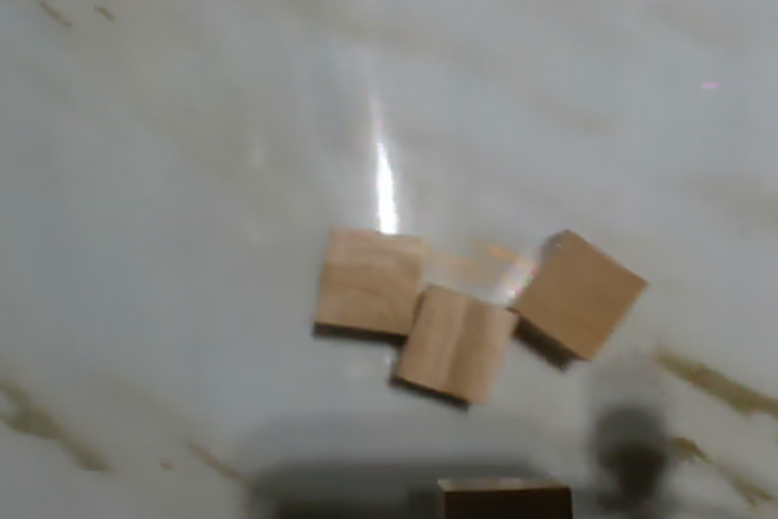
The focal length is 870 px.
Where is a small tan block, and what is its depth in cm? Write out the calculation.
Pixel: (449, 363)
Opposite edges: (439, 391), (473, 299)
Apparent size = √((473 − 439)² + (391 − 299)²) = 98 px
Physical size ≈ 3.0 cm
Depth = focal length × physical size / apparent size = 870 × 3.0 / 98 = 26.6 cm
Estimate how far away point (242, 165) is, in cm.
28.8
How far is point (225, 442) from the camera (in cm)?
29.2
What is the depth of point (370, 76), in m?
0.288
